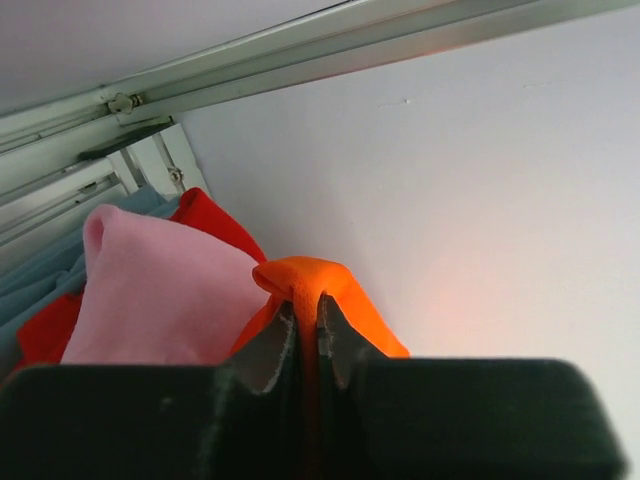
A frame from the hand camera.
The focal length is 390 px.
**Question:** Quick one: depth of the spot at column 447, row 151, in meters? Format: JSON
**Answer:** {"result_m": 0.217}

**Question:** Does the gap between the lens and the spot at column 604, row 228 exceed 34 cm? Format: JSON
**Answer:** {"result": false}

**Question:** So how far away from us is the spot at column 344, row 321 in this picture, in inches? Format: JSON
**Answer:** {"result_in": 4.1}

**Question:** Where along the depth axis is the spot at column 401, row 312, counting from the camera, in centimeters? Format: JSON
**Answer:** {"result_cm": 30.1}

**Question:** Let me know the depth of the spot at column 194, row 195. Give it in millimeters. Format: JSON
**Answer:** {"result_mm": 188}

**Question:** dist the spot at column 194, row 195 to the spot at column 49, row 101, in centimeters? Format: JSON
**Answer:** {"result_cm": 13.2}

